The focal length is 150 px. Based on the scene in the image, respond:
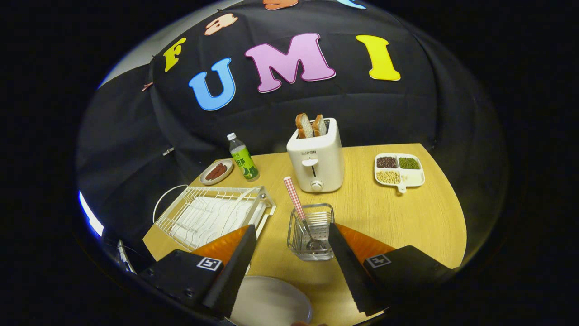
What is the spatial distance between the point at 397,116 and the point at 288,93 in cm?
51.0

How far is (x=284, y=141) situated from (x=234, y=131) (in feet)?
0.950

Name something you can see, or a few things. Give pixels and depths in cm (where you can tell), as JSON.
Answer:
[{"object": "wooden table", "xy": [385, 217], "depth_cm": 26.9}, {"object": "white wire dish rack", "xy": [212, 215]}, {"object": "spoon", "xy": [299, 205], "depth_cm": 25.1}, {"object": "white toaster", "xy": [316, 161], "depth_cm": 32.7}, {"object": "white plate", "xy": [271, 301]}, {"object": "clear basket", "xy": [315, 233]}]

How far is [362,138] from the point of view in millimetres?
633

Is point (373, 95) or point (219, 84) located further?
point (219, 84)

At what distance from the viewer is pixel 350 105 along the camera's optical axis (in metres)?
0.547

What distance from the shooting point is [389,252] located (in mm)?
67

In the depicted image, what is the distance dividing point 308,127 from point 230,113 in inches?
19.44

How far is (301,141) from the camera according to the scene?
35.9 centimetres

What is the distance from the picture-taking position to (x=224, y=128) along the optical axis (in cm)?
75.6

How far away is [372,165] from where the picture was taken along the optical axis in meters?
0.445

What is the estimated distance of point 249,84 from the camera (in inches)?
22.06

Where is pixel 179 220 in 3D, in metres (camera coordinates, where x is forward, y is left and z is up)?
(0.436, 0.467, -0.240)

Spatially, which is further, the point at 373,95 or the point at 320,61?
the point at 373,95

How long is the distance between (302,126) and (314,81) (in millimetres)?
316

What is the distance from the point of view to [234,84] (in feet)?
1.856

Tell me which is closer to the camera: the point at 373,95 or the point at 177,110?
the point at 373,95

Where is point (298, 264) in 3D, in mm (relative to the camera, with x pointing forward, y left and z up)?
(239, -10, -220)
